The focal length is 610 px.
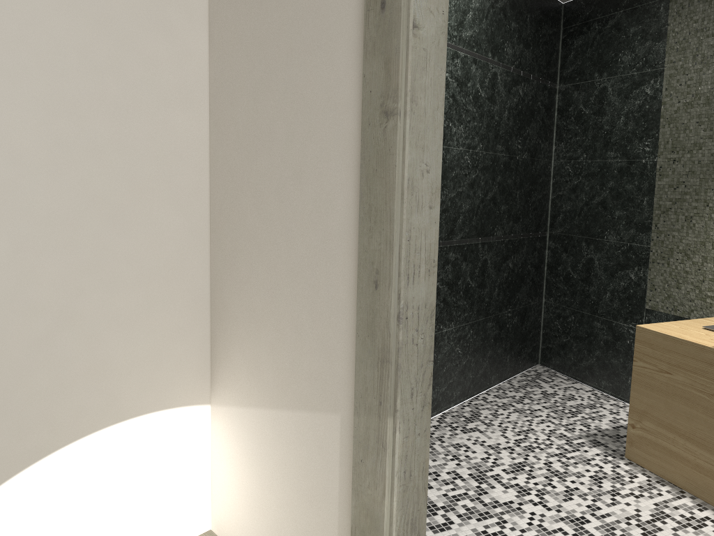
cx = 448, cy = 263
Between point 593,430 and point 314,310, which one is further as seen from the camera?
point 593,430

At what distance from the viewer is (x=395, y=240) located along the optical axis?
155cm

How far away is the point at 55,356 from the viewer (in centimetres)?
189

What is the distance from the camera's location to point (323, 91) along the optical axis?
1.74 m

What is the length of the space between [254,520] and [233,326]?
700 millimetres

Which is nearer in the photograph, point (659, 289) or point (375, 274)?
point (375, 274)

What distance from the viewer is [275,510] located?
6.82 ft

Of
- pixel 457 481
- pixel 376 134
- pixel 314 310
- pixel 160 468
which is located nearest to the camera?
pixel 376 134

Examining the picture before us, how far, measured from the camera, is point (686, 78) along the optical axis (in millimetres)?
3638

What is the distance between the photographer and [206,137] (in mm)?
2237

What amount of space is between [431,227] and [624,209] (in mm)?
2774

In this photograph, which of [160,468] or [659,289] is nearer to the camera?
[160,468]

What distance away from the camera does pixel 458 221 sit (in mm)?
3714

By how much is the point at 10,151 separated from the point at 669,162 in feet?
10.9

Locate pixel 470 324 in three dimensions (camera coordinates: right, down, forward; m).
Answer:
(0.14, 0.40, 3.97)

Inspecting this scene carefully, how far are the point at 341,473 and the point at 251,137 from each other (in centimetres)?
112

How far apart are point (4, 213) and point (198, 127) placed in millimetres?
689

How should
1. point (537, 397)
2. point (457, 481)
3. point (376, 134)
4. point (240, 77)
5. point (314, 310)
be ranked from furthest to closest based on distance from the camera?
point (537, 397) → point (457, 481) → point (240, 77) → point (314, 310) → point (376, 134)

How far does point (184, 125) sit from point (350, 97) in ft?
2.76

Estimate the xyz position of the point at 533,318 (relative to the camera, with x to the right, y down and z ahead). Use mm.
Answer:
(667, 431, 4766)

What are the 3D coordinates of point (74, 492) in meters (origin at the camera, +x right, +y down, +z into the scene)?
(-1.22, 0.74, 1.98)

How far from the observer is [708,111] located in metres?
3.51

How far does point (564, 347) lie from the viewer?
15.3 ft
